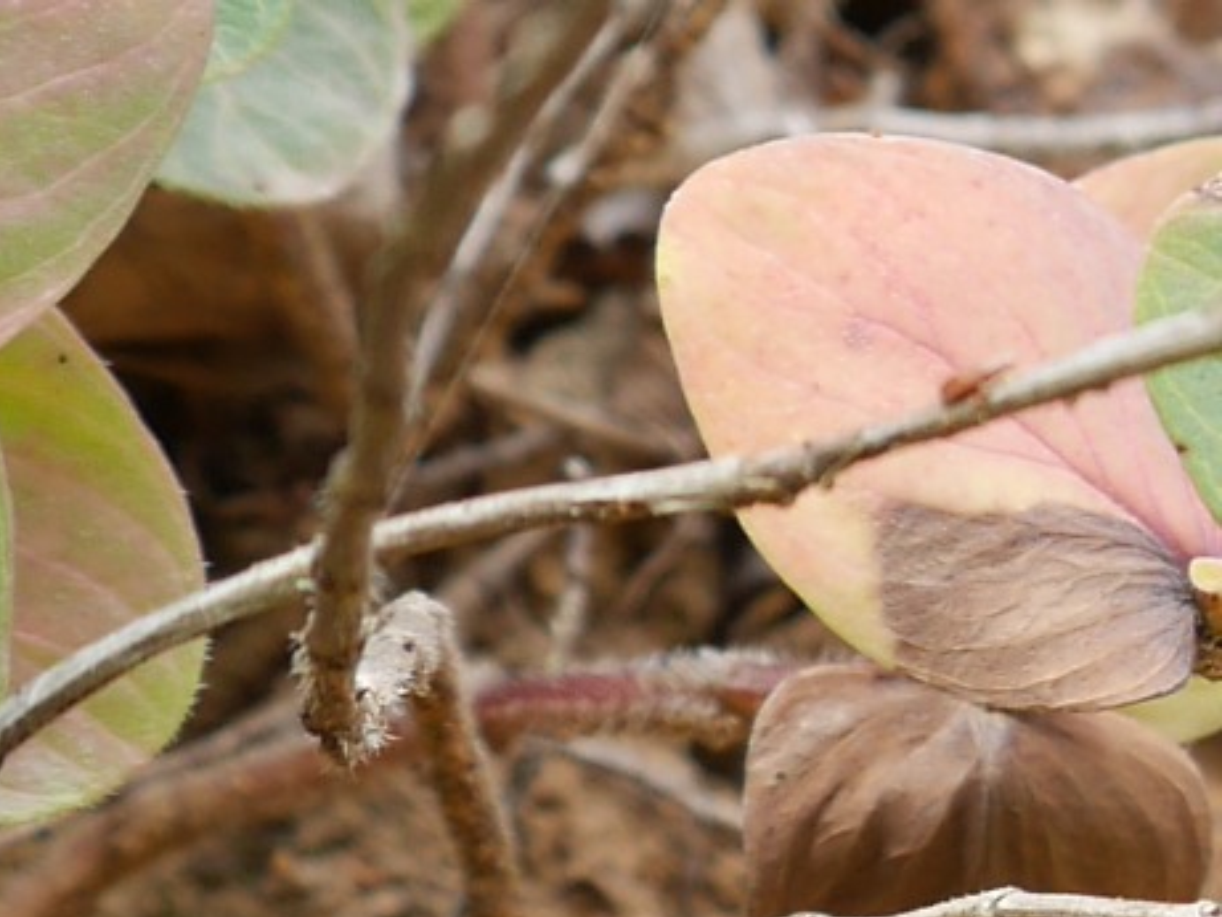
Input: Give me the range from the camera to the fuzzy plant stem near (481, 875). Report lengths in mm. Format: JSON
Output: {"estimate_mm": 157}
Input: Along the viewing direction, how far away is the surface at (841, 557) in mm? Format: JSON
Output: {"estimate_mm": 134}
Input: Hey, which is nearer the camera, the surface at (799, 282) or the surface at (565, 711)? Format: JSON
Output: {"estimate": "surface at (799, 282)"}
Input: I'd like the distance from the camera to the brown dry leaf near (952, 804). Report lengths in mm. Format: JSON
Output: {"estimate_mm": 138}
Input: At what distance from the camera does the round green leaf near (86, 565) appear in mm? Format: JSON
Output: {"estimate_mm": 146}
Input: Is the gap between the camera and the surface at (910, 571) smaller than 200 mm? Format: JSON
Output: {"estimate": true}
